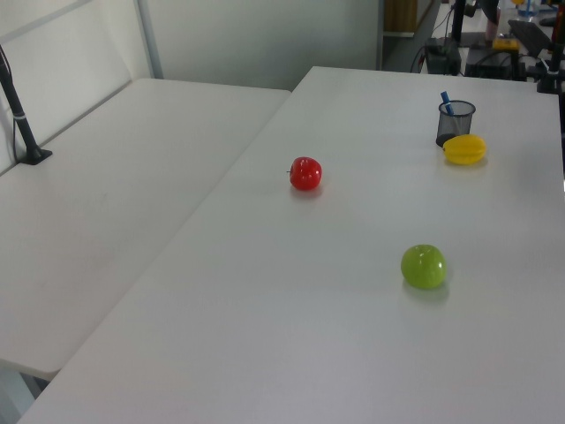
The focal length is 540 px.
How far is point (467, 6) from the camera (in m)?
1.162
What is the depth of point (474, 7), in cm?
115.8
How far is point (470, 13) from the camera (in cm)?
116.7
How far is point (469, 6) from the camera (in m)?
1.159
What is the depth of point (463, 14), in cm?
118.2
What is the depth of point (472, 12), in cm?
116.5
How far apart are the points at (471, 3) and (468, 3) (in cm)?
0.9
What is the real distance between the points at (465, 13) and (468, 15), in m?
0.007
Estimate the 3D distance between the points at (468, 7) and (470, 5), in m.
0.007
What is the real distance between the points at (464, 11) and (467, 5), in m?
0.014
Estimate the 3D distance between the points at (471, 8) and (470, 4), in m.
0.008
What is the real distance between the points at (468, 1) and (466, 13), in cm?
2.5
